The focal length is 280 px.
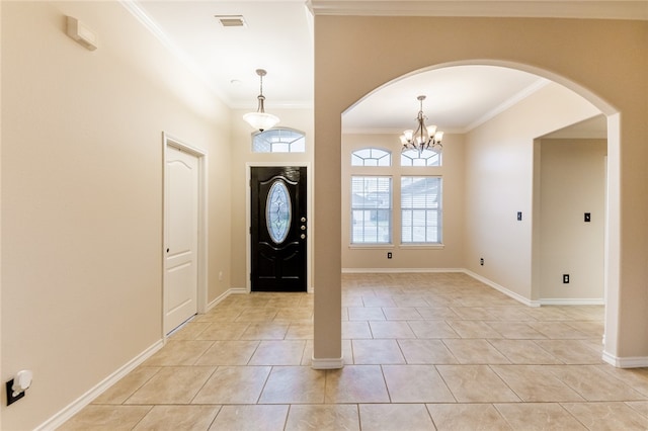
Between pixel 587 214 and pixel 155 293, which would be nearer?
pixel 155 293

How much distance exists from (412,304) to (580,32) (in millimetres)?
3418

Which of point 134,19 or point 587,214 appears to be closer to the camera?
point 134,19

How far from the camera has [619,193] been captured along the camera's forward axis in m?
2.41

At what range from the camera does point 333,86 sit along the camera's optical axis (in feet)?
7.64

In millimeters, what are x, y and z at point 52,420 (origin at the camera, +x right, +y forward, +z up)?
(-1674, 1712, -1263)

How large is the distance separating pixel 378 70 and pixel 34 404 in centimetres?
325

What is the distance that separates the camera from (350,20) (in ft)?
7.66

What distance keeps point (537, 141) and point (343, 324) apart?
3.71m

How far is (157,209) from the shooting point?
272cm

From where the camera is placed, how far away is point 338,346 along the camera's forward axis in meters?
2.37

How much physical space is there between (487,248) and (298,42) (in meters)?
4.67

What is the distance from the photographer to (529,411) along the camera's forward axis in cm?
187

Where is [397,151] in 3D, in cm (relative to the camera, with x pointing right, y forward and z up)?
(160, 607, 140)

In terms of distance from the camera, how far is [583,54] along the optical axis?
2396 millimetres

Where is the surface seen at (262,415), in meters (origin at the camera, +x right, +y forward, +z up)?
(-0.40, 1.83, -1.32)

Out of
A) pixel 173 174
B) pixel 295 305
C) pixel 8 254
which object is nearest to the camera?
pixel 8 254

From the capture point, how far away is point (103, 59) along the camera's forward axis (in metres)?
2.10

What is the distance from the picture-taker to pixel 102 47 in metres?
2.09

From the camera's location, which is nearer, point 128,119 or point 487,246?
point 128,119

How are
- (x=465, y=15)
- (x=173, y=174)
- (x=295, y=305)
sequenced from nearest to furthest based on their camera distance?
1. (x=465, y=15)
2. (x=173, y=174)
3. (x=295, y=305)

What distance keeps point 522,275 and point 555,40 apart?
3.16m

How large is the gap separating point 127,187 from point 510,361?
366cm
